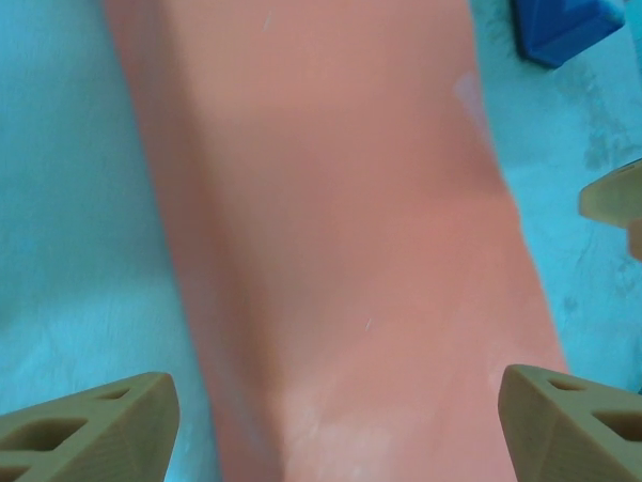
Suppose a sheet of paper hides the photo's left half. Would most of the blue tape dispenser at (560, 18) be hidden? Answer: no
Which half of the photo could you skip when looking for the blue tape dispenser at (560, 18), right or left? Answer: left
